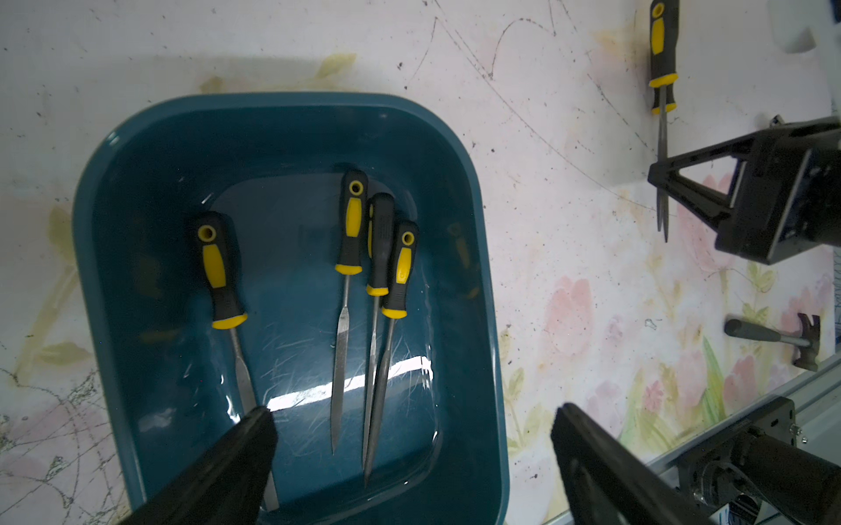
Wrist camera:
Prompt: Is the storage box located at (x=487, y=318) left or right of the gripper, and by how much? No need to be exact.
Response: Right 39 millimeters.

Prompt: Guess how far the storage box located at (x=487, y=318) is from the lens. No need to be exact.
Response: About 157 millimeters.

